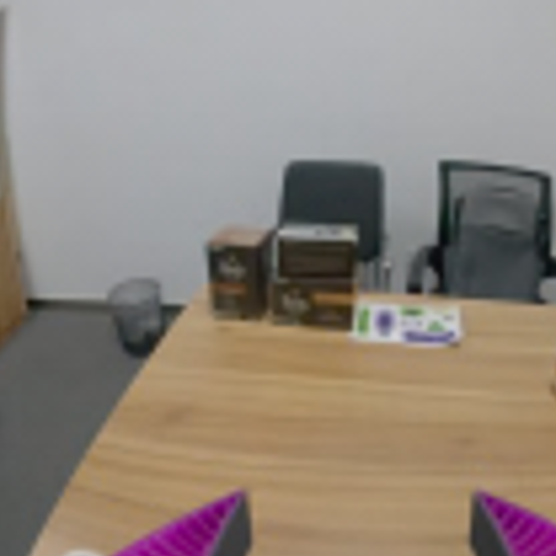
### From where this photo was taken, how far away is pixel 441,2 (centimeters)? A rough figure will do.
Its depth is about 155 centimeters.

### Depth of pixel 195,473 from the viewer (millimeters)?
The depth is 534 millimeters.

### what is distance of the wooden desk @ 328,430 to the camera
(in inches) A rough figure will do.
23 inches from the camera.

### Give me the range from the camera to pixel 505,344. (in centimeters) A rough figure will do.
75 centimeters, roughly.

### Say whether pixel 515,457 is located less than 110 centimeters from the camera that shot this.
Yes

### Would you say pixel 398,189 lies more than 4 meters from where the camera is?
No

